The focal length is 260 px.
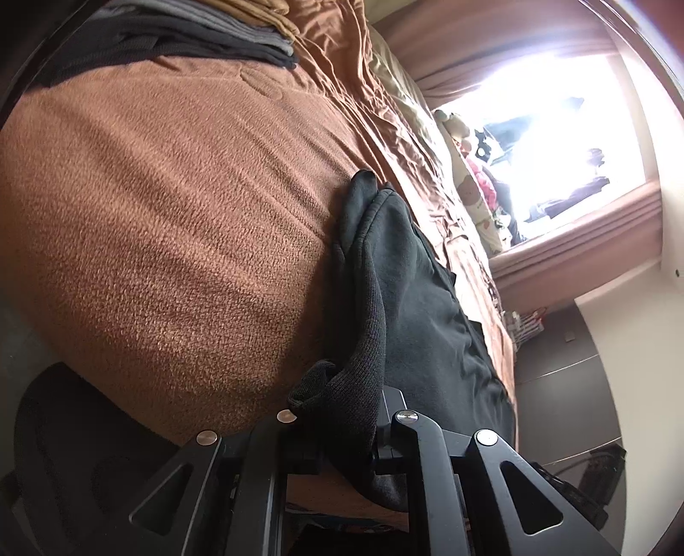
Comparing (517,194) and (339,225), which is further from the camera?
(517,194)

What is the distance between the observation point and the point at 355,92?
480 mm

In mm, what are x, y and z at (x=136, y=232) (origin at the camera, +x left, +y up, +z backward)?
(71, 22, -68)

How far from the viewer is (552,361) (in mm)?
1528

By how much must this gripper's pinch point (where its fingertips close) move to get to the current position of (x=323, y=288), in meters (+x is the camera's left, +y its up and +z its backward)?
(0.011, 0.040, -0.018)

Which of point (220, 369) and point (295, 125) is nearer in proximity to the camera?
point (220, 369)

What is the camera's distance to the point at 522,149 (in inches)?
58.80

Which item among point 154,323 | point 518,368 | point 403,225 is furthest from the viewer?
point 518,368

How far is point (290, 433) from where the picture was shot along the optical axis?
0.07 meters

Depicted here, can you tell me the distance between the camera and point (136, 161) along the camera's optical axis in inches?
2.84

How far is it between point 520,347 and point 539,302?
415mm

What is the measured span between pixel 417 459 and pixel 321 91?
44.3 centimetres

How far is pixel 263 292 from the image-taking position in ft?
0.36

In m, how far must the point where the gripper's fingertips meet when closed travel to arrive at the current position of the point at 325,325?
0.02

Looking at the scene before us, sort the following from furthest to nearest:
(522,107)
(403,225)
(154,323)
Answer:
(522,107) > (403,225) > (154,323)

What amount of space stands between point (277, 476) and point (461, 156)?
5.984ft

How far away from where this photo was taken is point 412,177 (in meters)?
0.58

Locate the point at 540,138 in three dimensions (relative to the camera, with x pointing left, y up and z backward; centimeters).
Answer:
(-154.2, 124.8, -135.2)

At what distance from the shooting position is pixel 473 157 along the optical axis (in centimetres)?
156.4

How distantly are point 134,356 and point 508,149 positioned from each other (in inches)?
87.01

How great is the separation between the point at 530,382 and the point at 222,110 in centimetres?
221.8

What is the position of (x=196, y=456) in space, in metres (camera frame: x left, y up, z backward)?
(0.041, -0.044, -0.055)

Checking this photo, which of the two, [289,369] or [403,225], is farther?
[403,225]

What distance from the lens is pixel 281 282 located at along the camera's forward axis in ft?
0.40

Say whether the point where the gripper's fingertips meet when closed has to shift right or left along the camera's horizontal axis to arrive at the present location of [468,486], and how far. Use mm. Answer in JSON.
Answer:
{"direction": "right", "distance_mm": 37}

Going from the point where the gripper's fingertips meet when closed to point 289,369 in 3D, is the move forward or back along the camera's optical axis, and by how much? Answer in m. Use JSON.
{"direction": "back", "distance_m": 0.022}

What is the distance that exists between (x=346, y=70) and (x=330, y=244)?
0.55m
